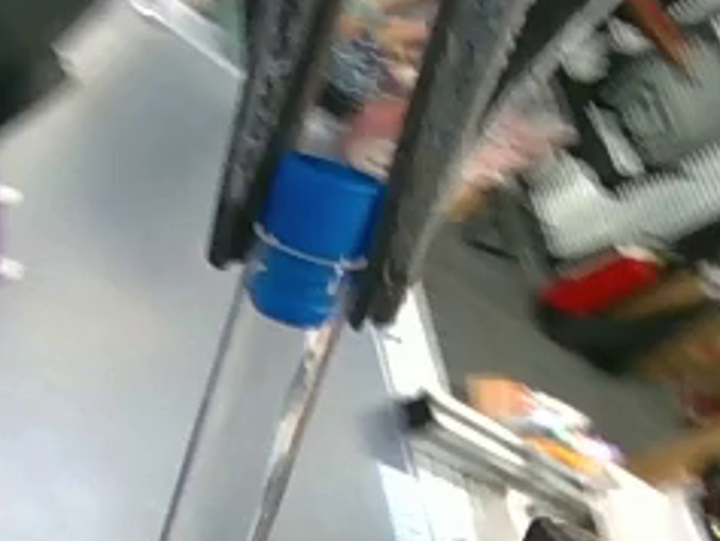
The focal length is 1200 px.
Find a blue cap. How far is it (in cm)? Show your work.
Pixel: (314, 223)
Edges: (288, 325), (335, 161)
Apparent size = √((335 - 288)² + (325 - 161)²) = 171 px
True size ≈ 1.8 cm
Distance = focal length · true size / apparent size = 1200 · 1.8 / 171 = 12.6 cm
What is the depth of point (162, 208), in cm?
66.9
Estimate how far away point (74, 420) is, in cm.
52.8
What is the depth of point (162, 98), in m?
0.73
